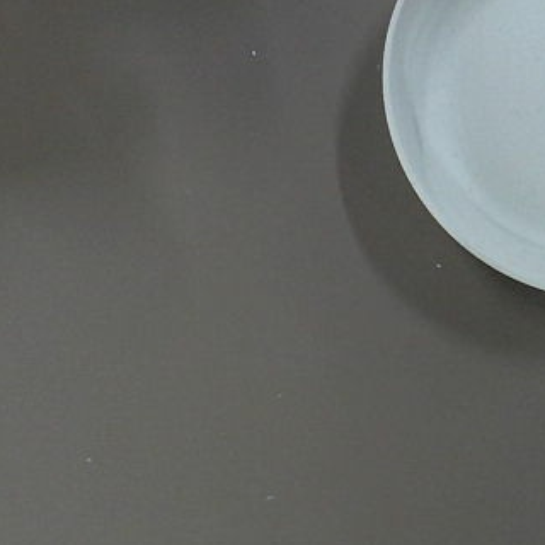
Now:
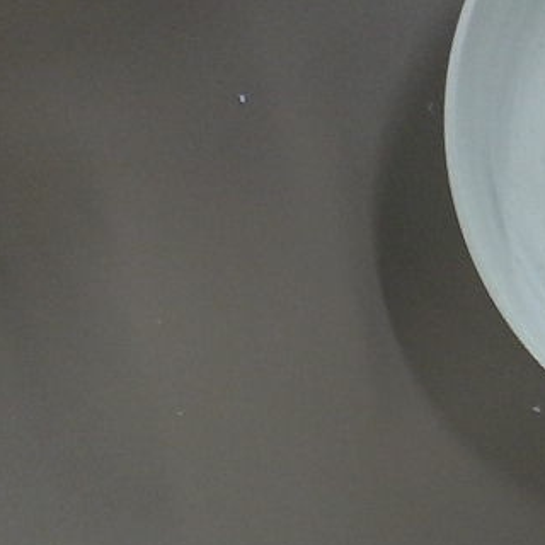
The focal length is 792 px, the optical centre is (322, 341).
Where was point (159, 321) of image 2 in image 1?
[190, 191]
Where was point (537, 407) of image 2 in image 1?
[439, 264]
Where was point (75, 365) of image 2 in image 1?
[132, 217]
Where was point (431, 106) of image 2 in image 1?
[379, 65]
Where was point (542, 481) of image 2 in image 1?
[442, 314]
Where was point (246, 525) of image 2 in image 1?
[240, 330]
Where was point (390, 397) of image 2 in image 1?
[342, 252]
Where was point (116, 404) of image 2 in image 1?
[157, 244]
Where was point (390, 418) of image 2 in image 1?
[341, 265]
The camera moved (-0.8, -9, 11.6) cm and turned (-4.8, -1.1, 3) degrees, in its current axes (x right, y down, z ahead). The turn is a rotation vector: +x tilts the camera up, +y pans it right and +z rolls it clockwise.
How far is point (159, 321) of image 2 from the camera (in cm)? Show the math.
Match in image 1: (190, 191)
Lens distortion: small
Without the rotation = (190, 191) rotated by (4.8, 1.1, -3) degrees = (194, 129)
Parallax in y = 129 - 321 = -192 px
Pixels from centre = 129 - 341 = -212 px
Depth = (focal length * move down - pixels from centre * move ahead) / parallax = (792 * (-9) - (-212) * 11.6) / (-192) = (-7128 - (-2459.2)) / (-192) = -4668.8 / (-192) = 24.3 cm
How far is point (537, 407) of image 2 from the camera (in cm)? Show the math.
Match in image 1: (439, 264)
Lens distortion: small
Without the rotation = (439, 264) rotated by (4.8, 1.1, -3) degrees = (450, 189)
Parallax in y = 189 - 407 = -218 px
Pixels from centre = 189 - 341 = -152 px
Depth = (focal length * move down - pixels from centre * move ahead) / parallax = (792 * (-9) - (-152) * 11.6) / (-218) = (-7128 - (-1763.2)) / (-218) = -5364.8 / (-218) = 24.6 cm
